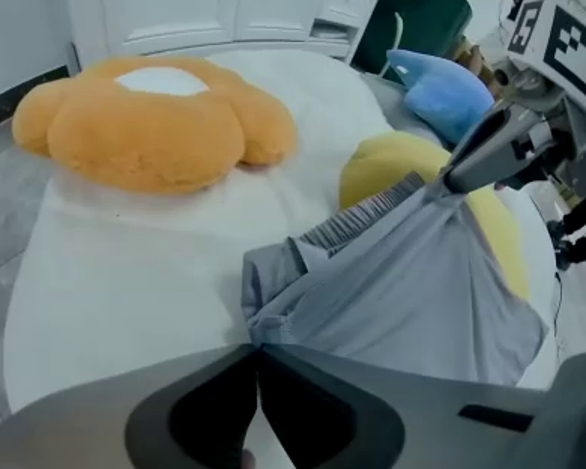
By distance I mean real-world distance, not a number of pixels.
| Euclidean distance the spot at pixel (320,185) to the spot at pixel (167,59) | 11 inches |
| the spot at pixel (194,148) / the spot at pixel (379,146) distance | 10 inches |
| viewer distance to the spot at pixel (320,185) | 11 inches |
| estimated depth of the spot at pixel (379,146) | 12 inches |
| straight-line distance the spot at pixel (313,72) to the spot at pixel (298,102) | 6 inches |
